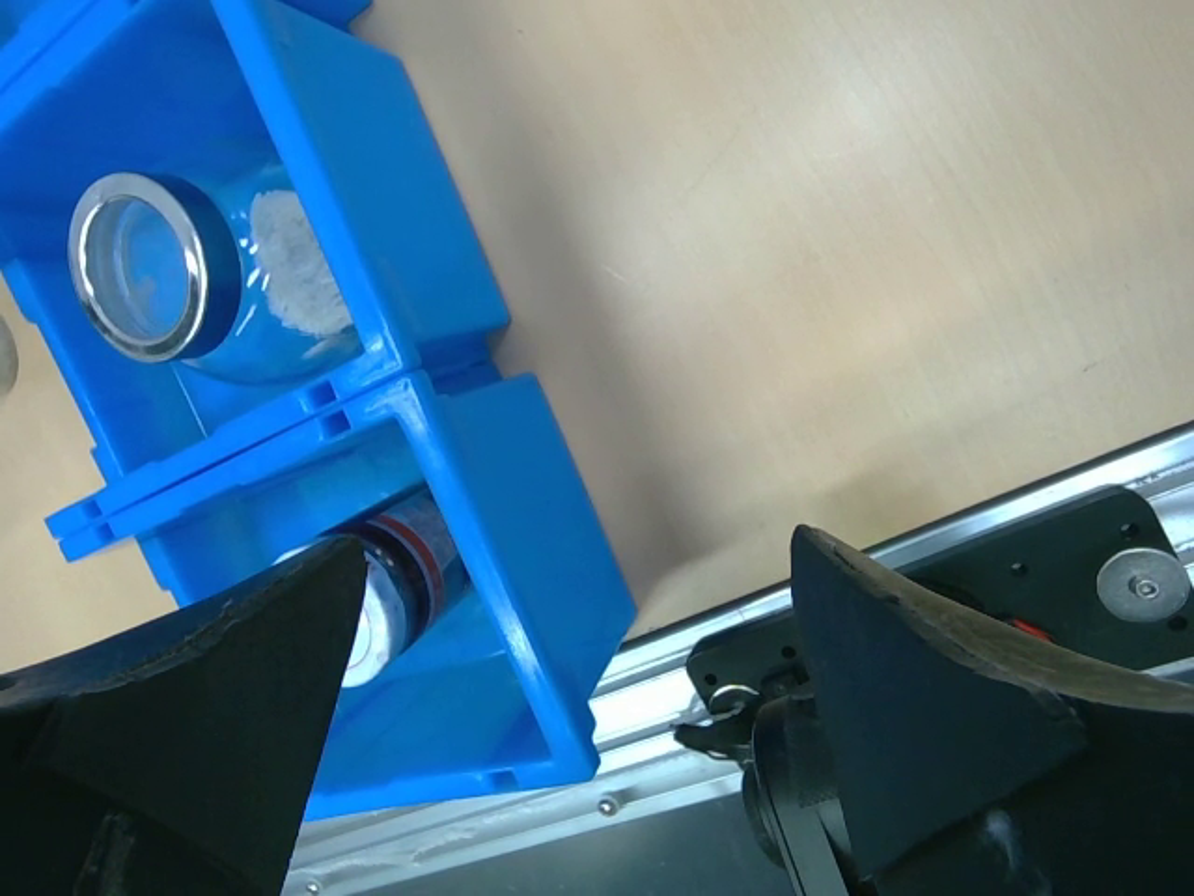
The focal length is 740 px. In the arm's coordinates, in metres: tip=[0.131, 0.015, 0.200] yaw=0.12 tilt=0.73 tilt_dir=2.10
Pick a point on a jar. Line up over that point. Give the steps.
Jar: pixel (200, 271)
Going straight down, the gripper lands at: (734, 411)
Error right in the picture: about -0.170 m
Error up in the picture: about 0.060 m
Picture right, in the arm's axes = (cos(yaw), sin(yaw)) = (cos(0.12), sin(0.12)) = (0.993, 0.120)
Picture up, in the arm's axes = (-sin(yaw), cos(yaw)) = (-0.120, 0.993)
Move = error right * picture right + error up * picture up = -0.170 * (0.993, 0.120) + 0.060 * (-0.120, 0.993) = (-0.176, 0.039) m
Goal = tip + move = (0.131, 0.015) + (-0.176, 0.039) = (-0.045, 0.054) m
Length of the move = sqrt((-0.176)^2 + 0.039^2) = 0.180 m
Lined up before moving (within 0.02 m)? 0.180 >= 0.02, so no
